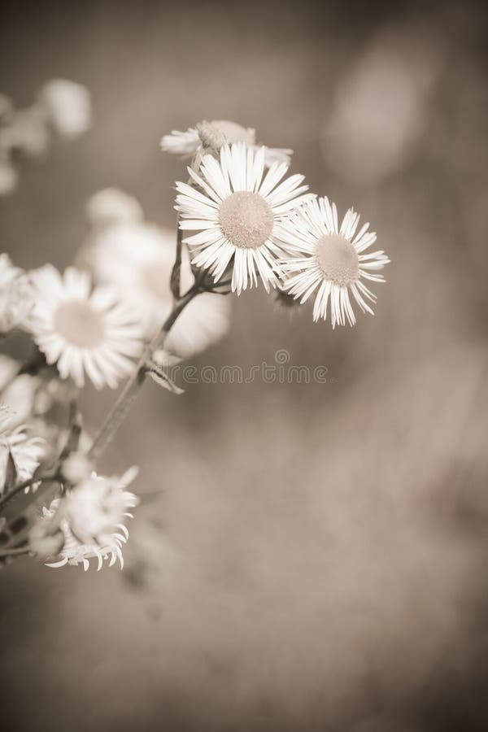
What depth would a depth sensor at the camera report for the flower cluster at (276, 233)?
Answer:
72 millimetres
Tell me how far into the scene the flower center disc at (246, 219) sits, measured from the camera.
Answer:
72 millimetres
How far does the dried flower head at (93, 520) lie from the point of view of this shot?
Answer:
67 millimetres
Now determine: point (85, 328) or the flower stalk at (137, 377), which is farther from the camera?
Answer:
point (85, 328)
